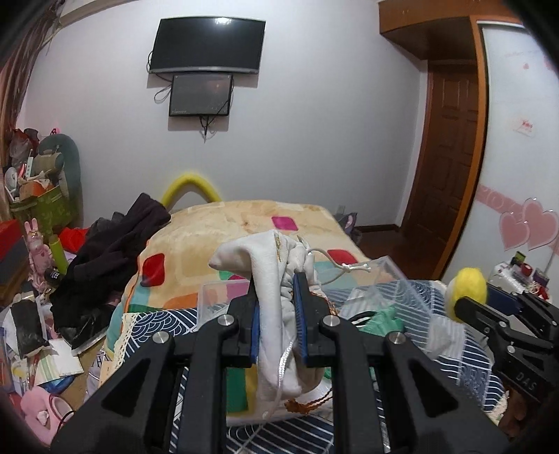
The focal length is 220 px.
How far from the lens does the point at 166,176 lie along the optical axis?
4.292 feet

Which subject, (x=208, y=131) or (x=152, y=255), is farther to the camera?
(x=208, y=131)

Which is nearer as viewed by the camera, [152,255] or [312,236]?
[152,255]

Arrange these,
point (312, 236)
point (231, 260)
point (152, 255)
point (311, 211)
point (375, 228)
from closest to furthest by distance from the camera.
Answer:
point (231, 260) → point (152, 255) → point (312, 236) → point (311, 211) → point (375, 228)

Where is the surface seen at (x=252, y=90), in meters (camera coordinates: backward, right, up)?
(-1.235, -0.189, 0.915)

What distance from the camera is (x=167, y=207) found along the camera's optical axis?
137.9cm

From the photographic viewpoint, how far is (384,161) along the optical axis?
1824 millimetres

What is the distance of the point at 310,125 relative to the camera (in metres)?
1.471

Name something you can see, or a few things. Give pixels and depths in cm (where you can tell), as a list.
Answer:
- patchwork blanket (252, 223): 73.0 cm
- ball (467, 293)
- white drawstring pouch (279, 335): 8.1 cm
- clear plastic bin (394, 275)
- door (450, 167): 146.6 cm

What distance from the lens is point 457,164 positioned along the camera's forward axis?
138.9cm

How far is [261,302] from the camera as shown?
0.290 ft

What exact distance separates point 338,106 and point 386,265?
1.578m

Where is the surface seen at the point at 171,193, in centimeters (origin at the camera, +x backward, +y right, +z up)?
(-133.8, -75.5, 22.1)

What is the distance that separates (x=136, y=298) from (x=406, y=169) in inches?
95.23

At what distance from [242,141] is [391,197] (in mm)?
1604

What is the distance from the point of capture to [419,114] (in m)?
1.685

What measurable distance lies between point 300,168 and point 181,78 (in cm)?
108.5

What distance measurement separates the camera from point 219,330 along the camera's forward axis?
2.75 inches
